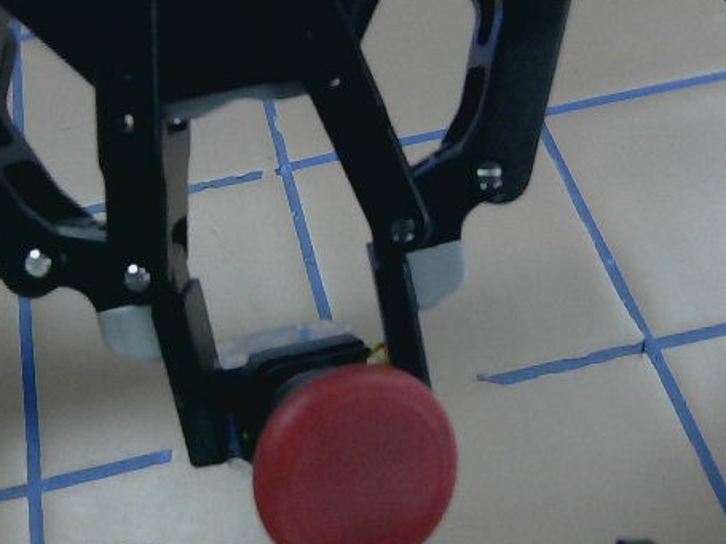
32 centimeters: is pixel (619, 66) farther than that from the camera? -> Yes
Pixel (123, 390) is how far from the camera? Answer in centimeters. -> 57.2 centimeters
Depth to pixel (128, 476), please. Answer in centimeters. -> 53.7 centimeters
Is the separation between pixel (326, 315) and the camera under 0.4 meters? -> No
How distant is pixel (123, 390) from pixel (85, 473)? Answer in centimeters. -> 6.9 centimeters
